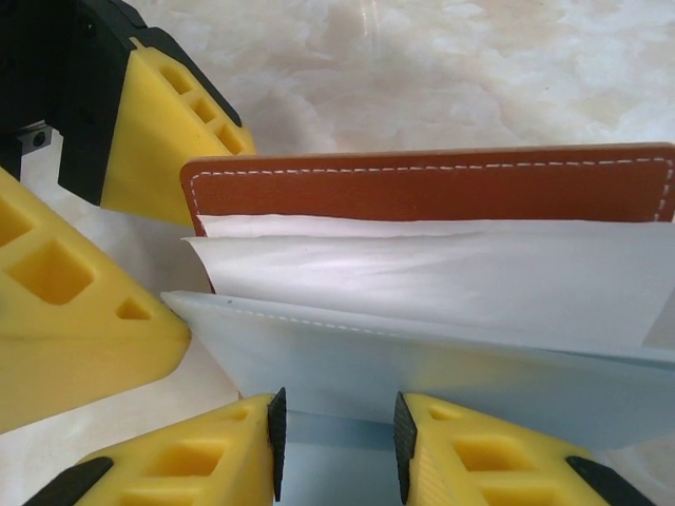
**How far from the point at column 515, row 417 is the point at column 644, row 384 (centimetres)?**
Roughly 2.5 cm.

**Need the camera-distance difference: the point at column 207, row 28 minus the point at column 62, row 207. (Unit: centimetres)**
by 7.3 cm

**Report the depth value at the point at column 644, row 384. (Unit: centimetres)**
7.3 cm from the camera.

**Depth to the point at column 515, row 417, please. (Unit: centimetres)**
Somewhere near 8.8 cm.

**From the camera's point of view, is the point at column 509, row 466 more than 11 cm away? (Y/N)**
N.

